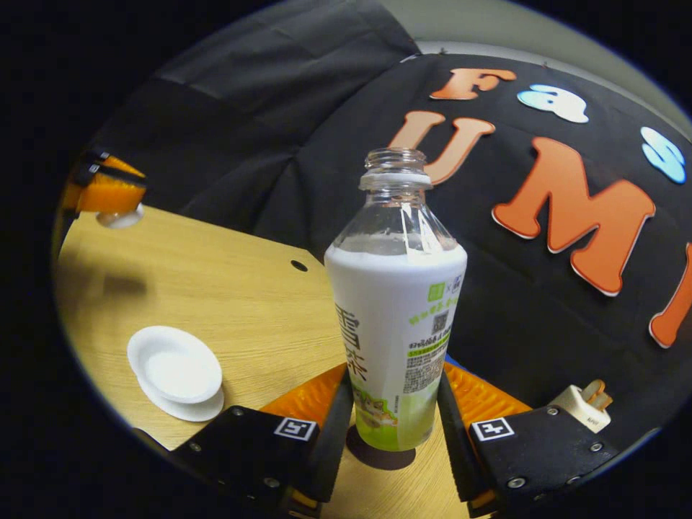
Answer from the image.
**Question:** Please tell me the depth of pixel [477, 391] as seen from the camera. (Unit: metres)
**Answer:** 0.085 metres or so.

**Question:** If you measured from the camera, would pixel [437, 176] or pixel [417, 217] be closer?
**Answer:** Pixel [417, 217] is the nearer one.

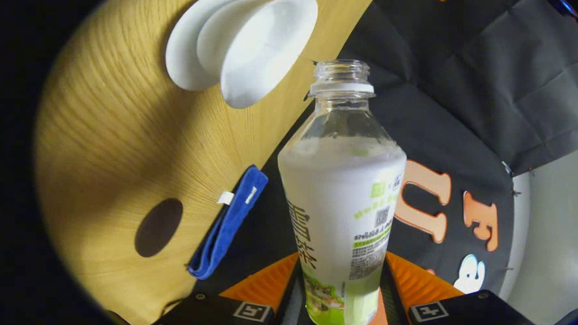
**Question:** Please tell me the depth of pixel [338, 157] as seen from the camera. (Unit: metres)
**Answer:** 0.068 metres or so.

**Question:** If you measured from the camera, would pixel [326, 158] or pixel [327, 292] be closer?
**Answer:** Pixel [326, 158] is the nearer one.

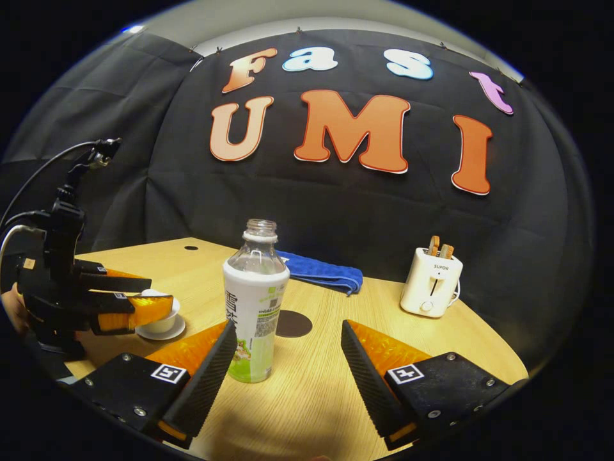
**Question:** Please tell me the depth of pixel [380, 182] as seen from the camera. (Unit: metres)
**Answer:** 0.597 metres or so.

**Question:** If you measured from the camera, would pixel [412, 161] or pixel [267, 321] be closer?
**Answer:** Pixel [267, 321] is the nearer one.

